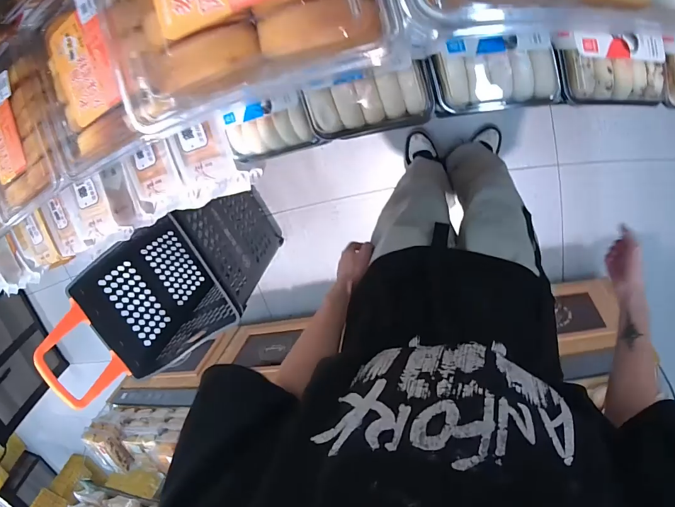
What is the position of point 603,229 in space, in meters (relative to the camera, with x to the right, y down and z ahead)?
(0.877, -0.115, 1.068)

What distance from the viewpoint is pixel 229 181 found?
65.0 centimetres

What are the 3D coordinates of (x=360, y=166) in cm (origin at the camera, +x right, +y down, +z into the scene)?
(7.4, -28.9, 126.5)

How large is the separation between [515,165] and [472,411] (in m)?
1.034

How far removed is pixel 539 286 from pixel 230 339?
1.197 m

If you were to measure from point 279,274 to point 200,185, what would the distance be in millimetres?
833

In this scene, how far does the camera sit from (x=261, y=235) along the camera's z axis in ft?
4.229

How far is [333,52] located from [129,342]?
3.805ft

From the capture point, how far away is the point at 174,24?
159 mm

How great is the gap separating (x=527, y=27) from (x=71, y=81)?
443 mm

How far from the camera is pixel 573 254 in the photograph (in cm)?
117.1

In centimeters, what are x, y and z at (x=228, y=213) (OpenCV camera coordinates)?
(-33.1, -12.8, 114.7)

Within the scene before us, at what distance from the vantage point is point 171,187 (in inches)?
25.42

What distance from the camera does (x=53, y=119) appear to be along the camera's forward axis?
269mm

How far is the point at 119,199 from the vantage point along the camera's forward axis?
0.640 metres

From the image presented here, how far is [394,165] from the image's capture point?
1243mm

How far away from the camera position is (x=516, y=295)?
0.472 metres
